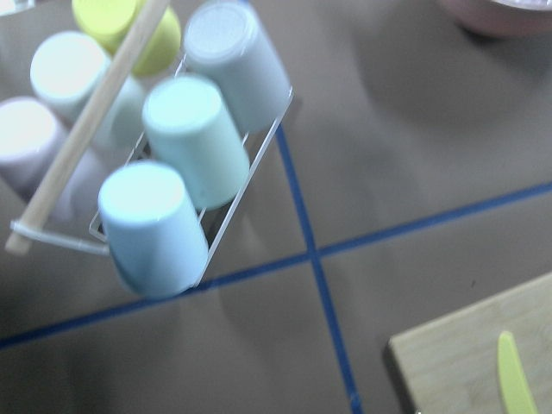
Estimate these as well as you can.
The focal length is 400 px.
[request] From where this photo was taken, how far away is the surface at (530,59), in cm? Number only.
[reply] 41.3
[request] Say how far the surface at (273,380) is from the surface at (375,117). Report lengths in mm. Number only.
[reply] 280
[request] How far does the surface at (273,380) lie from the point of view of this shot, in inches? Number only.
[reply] 14.7
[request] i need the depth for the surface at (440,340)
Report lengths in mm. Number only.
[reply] 351
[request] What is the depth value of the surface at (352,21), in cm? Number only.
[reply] 44.6
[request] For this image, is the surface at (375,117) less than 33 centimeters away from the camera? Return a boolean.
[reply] False
